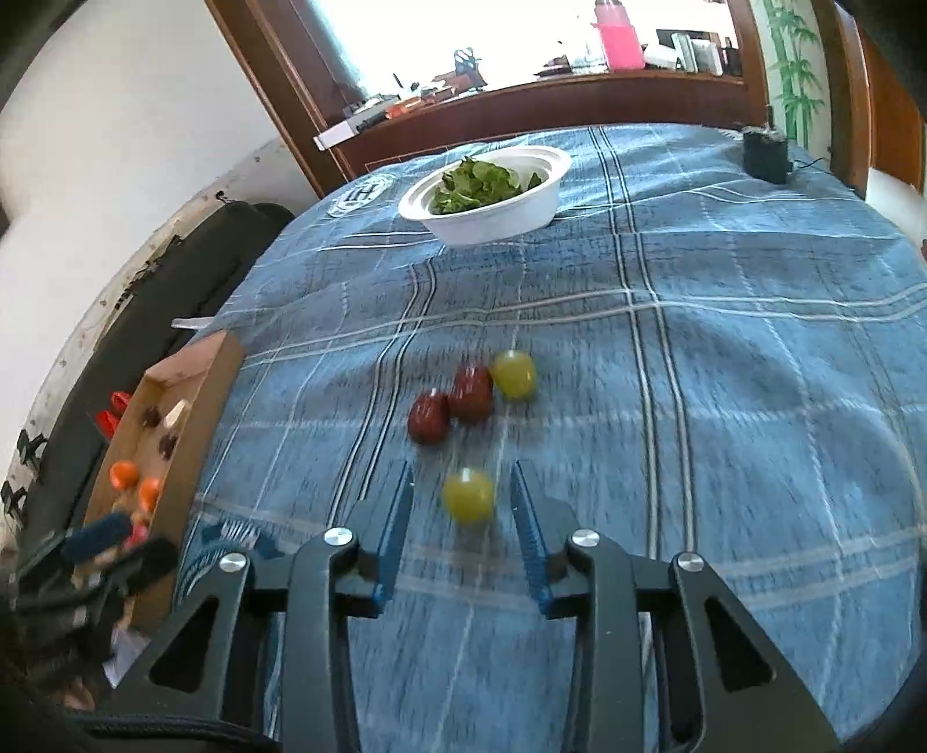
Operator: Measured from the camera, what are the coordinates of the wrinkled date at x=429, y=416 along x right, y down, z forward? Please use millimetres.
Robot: (-15, 17, 175)
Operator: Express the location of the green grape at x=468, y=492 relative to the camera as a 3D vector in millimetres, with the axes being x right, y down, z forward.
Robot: (4, 45, 140)
